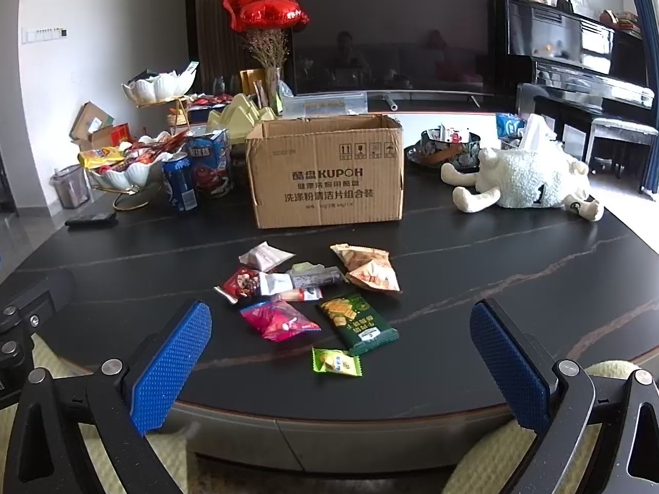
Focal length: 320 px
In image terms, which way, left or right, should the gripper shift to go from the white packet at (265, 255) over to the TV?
right
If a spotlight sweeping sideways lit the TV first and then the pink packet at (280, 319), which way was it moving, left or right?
left
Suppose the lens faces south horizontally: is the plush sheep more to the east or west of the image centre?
west
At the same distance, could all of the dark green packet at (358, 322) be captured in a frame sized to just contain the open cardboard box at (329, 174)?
yes
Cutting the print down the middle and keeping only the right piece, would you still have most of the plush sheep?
yes
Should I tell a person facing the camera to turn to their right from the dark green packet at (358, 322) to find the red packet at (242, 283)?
yes
